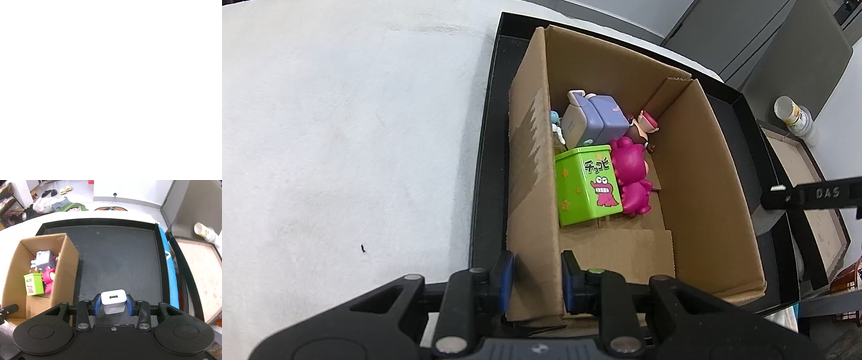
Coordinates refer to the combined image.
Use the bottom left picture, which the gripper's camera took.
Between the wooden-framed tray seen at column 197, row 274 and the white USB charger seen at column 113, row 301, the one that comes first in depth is the white USB charger.
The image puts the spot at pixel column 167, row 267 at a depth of 24.3 cm.
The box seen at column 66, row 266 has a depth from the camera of 18.6 cm.
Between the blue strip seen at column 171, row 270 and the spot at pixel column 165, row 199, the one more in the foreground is the blue strip seen at column 171, row 270.
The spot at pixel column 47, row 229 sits 31.5 cm from the camera.
